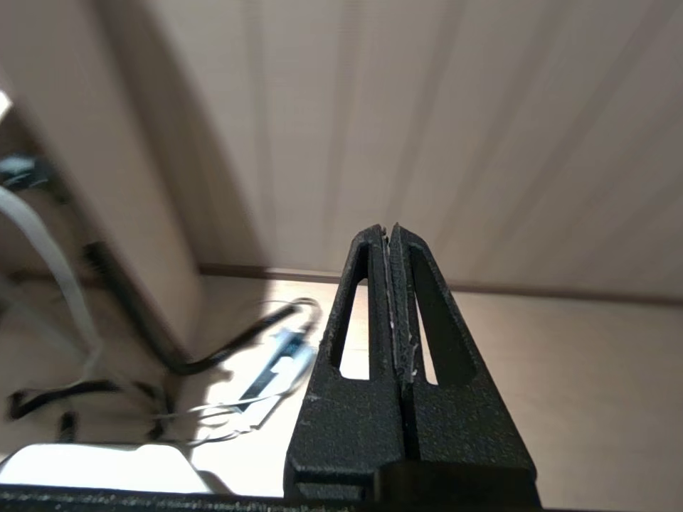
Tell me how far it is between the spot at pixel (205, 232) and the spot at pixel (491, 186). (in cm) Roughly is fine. 61cm
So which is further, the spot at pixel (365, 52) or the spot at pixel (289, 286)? the spot at pixel (289, 286)
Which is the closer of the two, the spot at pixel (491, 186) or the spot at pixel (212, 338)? the spot at pixel (491, 186)
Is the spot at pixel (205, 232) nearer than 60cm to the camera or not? no
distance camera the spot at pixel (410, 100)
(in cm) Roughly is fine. 65cm
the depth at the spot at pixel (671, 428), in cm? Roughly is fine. 103cm
